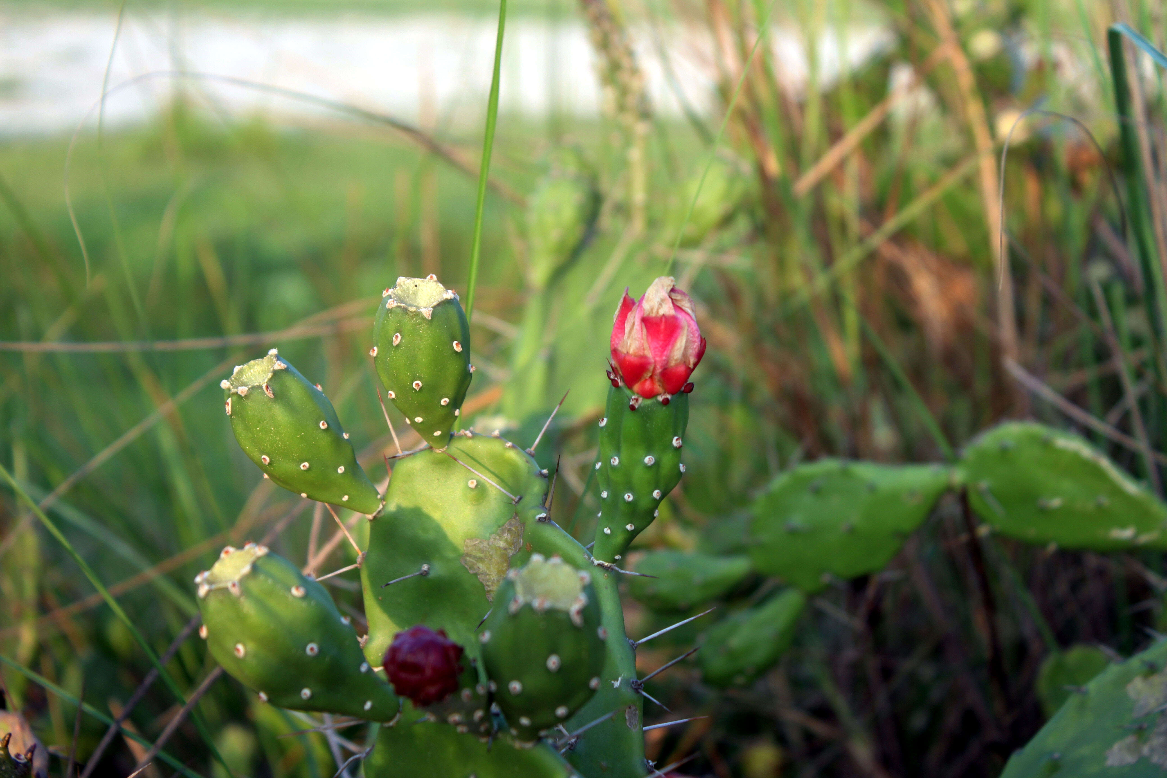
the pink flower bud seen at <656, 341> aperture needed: 2.3 cm
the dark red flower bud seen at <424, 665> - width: 1.8 cm
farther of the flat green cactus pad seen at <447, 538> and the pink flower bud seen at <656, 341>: the flat green cactus pad
